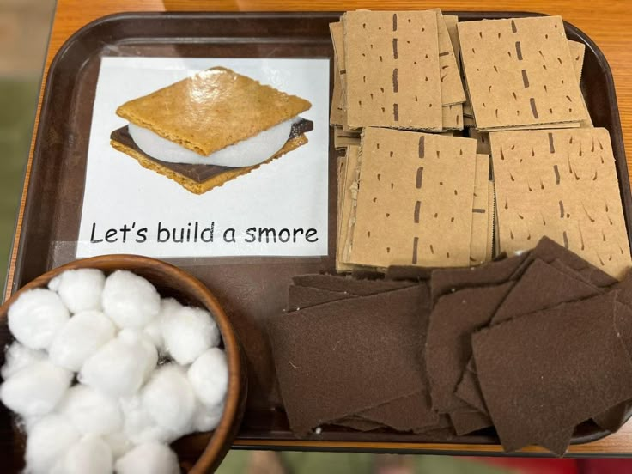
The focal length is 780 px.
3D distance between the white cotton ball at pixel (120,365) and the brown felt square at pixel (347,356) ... 5.3 inches
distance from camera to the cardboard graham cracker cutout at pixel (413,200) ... 19.4 inches
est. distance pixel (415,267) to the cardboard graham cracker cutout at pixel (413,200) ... 1.9 inches
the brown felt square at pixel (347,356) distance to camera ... 18.5 inches
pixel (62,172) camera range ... 21.5 inches
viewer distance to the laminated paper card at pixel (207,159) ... 21.5 inches
